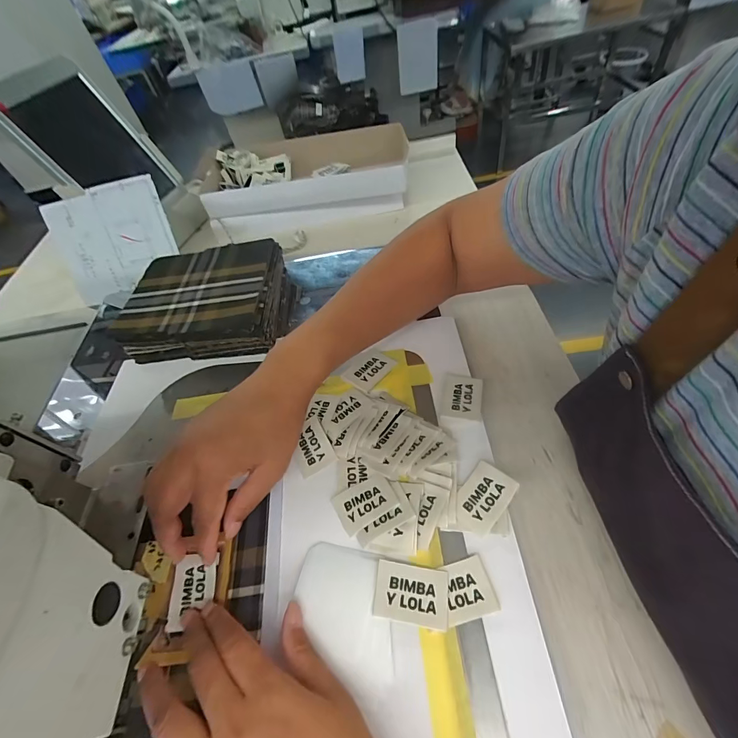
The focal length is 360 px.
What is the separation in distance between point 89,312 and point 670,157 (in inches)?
26.40

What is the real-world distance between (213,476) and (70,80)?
0.624m

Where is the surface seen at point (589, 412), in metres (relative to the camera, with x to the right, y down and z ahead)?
(0.154, 0.030, 0.250)

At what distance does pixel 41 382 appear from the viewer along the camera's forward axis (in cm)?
50.0

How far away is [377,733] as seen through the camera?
20.9 centimetres

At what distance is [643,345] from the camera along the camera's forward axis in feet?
0.696

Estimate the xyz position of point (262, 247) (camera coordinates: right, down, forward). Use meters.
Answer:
(-0.132, -0.150, 0.445)

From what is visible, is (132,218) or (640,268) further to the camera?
(132,218)

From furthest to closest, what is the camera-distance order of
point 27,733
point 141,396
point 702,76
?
1. point 141,396
2. point 702,76
3. point 27,733

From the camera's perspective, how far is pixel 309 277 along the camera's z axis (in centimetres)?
47.2

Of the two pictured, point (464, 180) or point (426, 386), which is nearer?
point (426, 386)

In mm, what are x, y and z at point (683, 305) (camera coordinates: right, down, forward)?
(170, -34, 193)

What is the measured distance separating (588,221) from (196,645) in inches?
14.56

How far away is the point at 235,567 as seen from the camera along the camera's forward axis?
279 mm

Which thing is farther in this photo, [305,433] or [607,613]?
[305,433]

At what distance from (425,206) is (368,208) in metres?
0.091

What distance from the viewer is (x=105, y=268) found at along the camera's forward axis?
51.4 centimetres

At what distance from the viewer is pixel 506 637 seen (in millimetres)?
231

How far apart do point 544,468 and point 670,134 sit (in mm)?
239

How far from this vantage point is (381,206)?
562mm

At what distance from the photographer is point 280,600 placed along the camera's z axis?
0.842 ft

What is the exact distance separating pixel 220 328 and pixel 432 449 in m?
0.248

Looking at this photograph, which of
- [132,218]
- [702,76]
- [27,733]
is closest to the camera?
[27,733]
